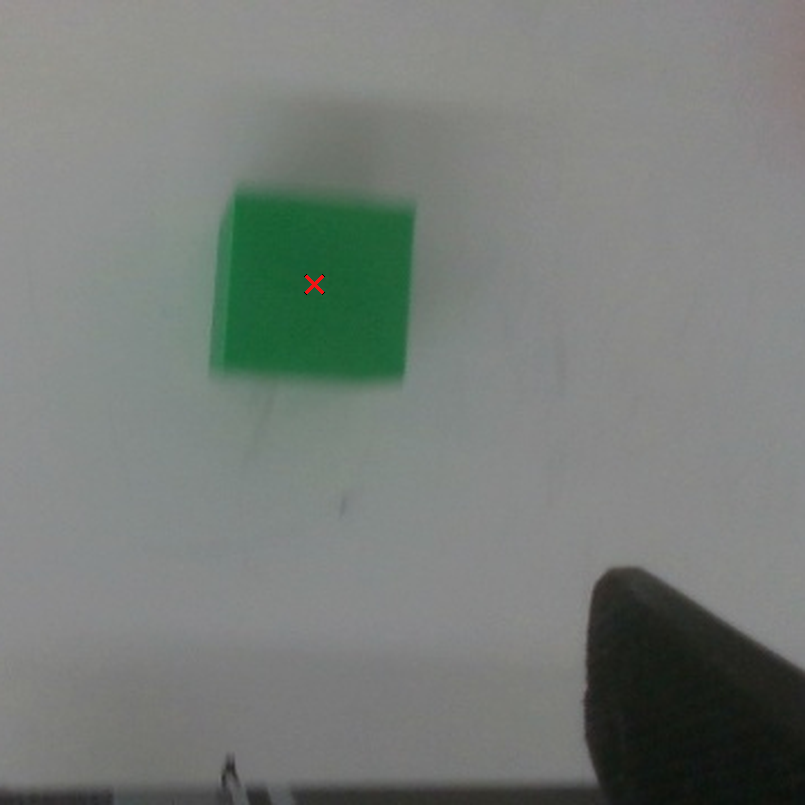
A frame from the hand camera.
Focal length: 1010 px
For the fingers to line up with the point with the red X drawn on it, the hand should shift 1.2 cm right.
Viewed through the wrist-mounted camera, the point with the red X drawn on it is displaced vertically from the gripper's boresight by 0.5 cm up.
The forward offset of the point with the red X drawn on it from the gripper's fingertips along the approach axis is 16.0 cm.
